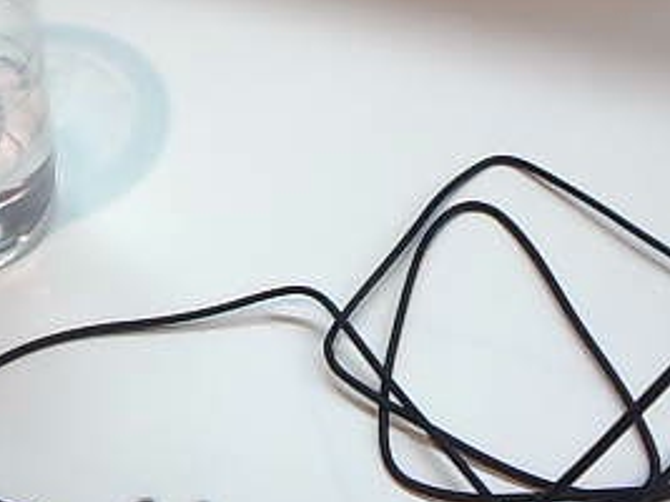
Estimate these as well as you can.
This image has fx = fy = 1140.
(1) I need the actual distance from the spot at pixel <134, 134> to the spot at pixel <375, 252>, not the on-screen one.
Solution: 102 mm
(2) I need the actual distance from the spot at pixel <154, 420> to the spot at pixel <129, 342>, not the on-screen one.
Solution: 29 mm
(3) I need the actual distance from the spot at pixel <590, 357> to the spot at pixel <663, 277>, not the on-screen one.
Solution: 43 mm
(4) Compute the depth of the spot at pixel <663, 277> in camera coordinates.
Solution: 392 mm
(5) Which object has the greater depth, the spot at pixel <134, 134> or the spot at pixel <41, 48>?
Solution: the spot at pixel <134, 134>
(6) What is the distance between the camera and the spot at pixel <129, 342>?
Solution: 368 mm
